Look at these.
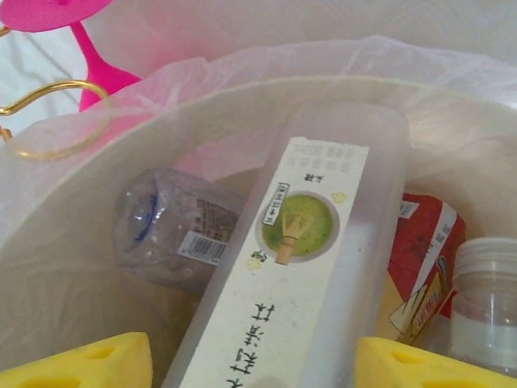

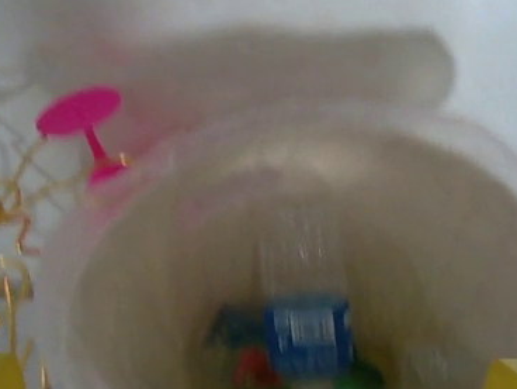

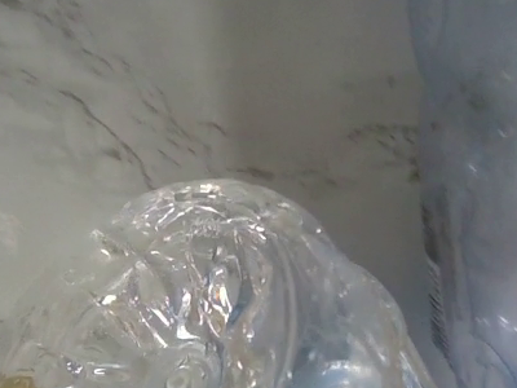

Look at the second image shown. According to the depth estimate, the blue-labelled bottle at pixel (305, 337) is 38.8 cm from the camera.
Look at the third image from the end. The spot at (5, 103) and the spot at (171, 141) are 41.1 cm apart.
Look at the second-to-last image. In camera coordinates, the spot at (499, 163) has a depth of 32.4 cm.
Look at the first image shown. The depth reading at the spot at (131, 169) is 18.2 cm.
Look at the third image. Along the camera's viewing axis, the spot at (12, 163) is 11.8 cm out.
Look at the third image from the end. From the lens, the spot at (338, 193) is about 15.0 cm away.
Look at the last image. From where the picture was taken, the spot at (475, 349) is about 15.7 cm away.
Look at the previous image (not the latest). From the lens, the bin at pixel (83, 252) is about 33.4 cm away.
